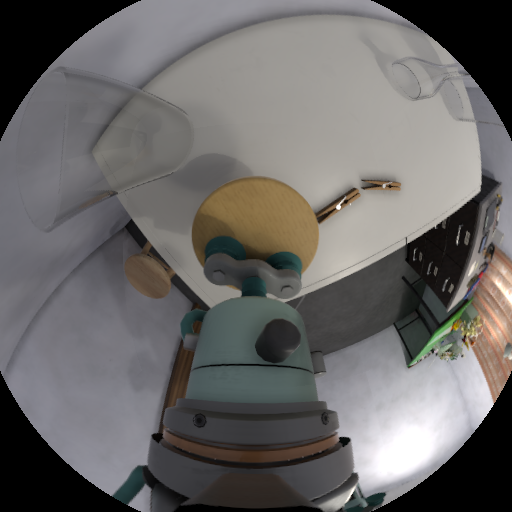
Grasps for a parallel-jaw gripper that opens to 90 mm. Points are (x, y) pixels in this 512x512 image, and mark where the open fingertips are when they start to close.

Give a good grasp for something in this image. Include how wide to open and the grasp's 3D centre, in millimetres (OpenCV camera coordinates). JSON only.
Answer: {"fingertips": [[380, 196], [381, 172]], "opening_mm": 35, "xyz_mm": [176, -100, 177]}

